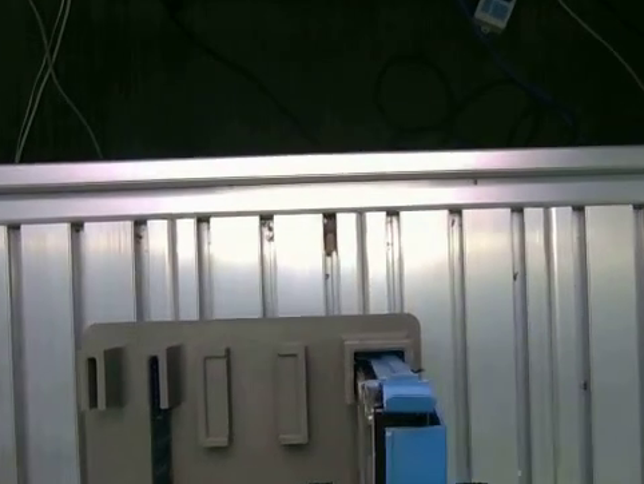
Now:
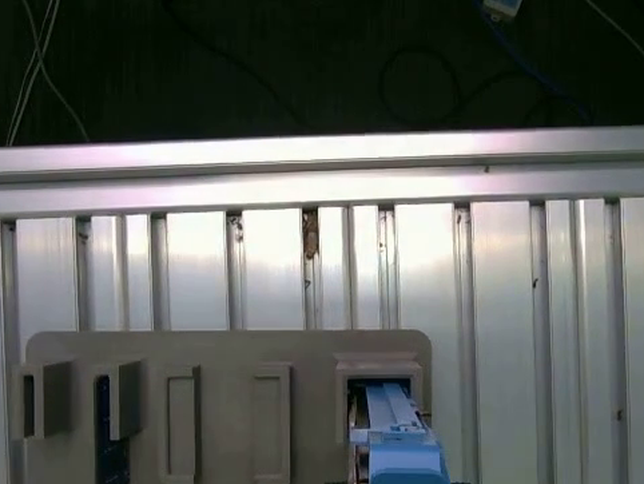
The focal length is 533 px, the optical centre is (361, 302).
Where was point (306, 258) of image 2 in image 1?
[326, 255]
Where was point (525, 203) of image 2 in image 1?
[507, 210]
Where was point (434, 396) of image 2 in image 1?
[432, 370]
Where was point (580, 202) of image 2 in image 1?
[552, 209]
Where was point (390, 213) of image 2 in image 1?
[396, 217]
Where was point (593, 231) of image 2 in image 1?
[563, 234]
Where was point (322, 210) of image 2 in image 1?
[339, 215]
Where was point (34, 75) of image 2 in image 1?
[44, 81]
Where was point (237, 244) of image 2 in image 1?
[267, 243]
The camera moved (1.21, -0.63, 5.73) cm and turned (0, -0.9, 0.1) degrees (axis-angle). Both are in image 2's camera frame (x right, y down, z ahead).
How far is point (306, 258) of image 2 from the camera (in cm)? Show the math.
In image 1: (326, 255)
Lens distortion: small
Without the rotation = (326, 255) rotated by (0, 0.9, -0.1) degrees = (334, 255)
Shift in x = 334 − 306 = 28 px
Pixels from centre = 334 − 361 = -27 px
Depth = (focal length × move right − pixels from centre × move ahead) / shift = (533 × 1.21 − (-27) × 5.73) / 28 = (644.93 − (-154.71)) / 28 = 799.64 / 28 = 28.6 cm
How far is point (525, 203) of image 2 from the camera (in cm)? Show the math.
In image 1: (507, 210)
Lens distortion: small
Without the rotation = (507, 210) rotated by (0, 0.9, -0.1) degrees = (516, 209)
Shift in x = 516 − 525 = -9 px, too small to triangulate
Estimated depth ≈ 27.9 cm
